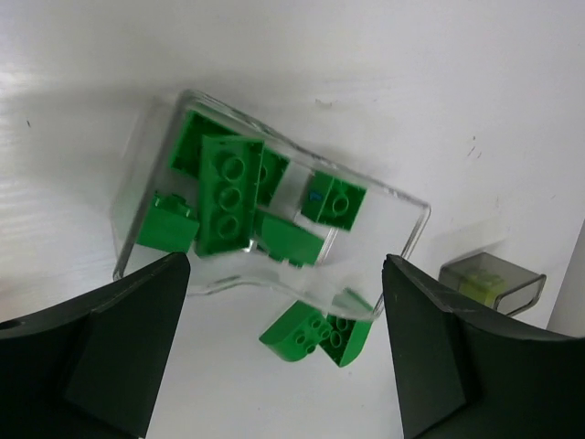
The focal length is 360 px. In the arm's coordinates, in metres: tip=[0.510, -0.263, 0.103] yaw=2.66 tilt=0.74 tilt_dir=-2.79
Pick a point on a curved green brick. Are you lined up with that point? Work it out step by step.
Curved green brick: at (293, 337)
Where the gripper would land, going straight down: (230, 224)
Error right in the picture ≈ 0.048 m
Error up in the picture ≈ -0.102 m
Picture right, in the arm's axes = (cos(yaw), sin(yaw)) = (cos(2.66), sin(2.66)) = (-0.886, 0.463)
Picture up, in the arm's axes = (-sin(yaw), cos(yaw)) = (-0.463, -0.886)
Move = error right * picture right + error up * picture up = 0.048 * (-0.886, 0.463) + (-0.102) * (-0.463, -0.886) = (0.005, 0.113) m
Target = tip + move = (0.510, -0.263) + (0.005, 0.113) = (0.515, -0.150) m
Length of the move = sqrt(0.005^2 + 0.113^2) = 0.113 m
Lined up (within 0.02 m)? 0.113 >= 0.02, so no
